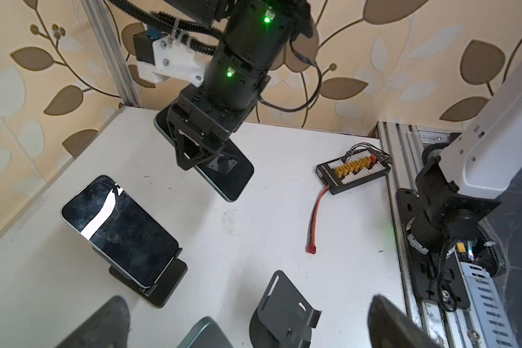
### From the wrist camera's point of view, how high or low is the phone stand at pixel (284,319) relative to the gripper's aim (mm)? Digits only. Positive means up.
-194

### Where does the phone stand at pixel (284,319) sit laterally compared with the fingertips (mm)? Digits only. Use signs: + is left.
-40

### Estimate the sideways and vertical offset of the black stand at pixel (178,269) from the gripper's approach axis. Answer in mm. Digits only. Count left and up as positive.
[113, -234]

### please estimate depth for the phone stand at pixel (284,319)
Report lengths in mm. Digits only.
292

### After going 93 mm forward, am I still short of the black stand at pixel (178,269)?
Yes

